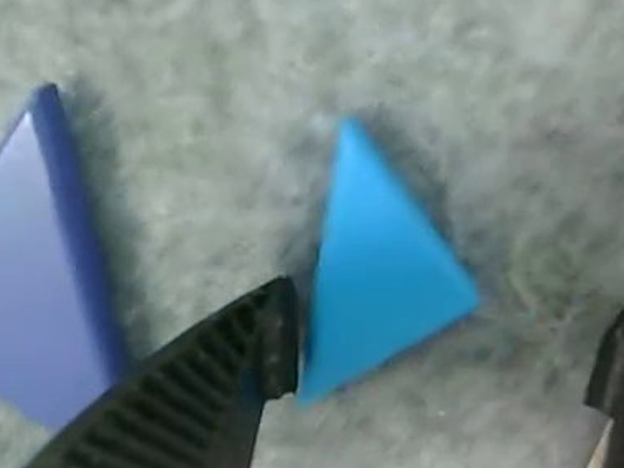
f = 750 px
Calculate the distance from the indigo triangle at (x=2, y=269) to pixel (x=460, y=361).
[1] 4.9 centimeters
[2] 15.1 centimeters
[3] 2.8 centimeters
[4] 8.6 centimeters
4

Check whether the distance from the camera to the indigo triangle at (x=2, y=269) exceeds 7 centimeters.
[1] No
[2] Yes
2

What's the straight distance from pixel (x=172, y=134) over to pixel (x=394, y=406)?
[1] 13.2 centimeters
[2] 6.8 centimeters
2

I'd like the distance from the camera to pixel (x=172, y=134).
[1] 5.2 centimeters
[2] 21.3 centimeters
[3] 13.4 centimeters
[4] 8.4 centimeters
3

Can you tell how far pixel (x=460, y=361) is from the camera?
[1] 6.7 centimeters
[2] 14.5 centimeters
2

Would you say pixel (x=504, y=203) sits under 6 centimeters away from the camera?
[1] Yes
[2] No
2

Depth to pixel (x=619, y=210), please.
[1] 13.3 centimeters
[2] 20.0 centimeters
1

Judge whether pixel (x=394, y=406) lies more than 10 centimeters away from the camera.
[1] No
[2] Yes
2

